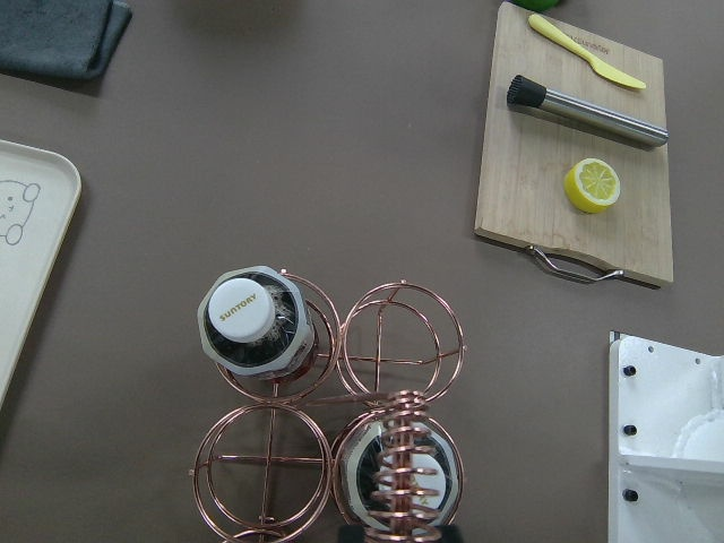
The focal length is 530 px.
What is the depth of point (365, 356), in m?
0.492
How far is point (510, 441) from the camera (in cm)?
50.0
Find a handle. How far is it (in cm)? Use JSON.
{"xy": [536, 251], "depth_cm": 56.6}
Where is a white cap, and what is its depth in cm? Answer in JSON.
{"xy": [242, 311], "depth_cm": 29.2}
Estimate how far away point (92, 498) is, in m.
0.405
